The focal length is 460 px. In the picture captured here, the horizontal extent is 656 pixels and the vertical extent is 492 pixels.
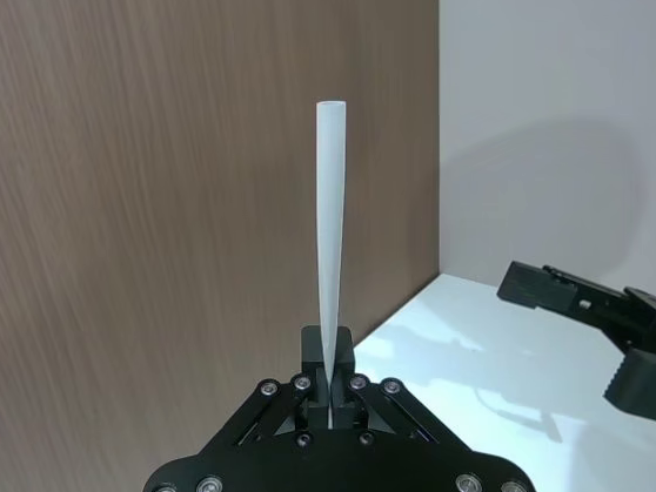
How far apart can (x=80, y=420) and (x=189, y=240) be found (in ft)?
0.539

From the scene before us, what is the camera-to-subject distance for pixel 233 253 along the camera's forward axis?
0.435m

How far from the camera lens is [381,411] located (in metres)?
0.138

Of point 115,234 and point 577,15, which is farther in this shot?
point 577,15

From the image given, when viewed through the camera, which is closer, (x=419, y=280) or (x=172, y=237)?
(x=172, y=237)

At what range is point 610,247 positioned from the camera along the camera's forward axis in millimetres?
614

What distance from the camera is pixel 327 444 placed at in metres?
0.113

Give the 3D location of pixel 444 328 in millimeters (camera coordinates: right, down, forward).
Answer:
(163, 115, 655)

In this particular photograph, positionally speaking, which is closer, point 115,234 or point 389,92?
point 115,234

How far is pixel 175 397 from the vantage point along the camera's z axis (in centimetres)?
41.7

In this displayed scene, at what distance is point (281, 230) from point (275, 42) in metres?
0.181

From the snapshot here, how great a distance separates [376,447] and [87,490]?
1.174 feet

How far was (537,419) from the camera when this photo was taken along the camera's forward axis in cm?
49.1

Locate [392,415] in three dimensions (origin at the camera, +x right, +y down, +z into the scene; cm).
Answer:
(1.9, 4.9, 13.6)

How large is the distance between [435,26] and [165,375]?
1.808 feet

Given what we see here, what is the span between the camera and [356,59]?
1.689ft

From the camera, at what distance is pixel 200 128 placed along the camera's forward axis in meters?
0.379

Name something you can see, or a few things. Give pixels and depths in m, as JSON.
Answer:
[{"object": "straw", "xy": [330, 226], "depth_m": 0.144}]
